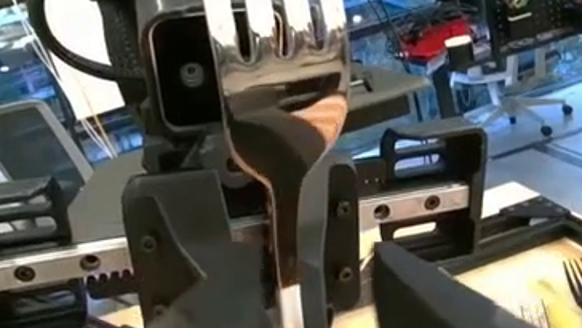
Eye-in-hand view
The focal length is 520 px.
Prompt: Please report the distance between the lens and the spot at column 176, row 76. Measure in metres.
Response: I'd estimate 0.172 m.

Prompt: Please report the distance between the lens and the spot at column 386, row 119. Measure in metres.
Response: I'd estimate 1.004 m.

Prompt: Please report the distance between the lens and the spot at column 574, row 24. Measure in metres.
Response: I'd estimate 2.104 m.

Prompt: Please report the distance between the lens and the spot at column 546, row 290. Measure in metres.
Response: I'd estimate 0.538 m.

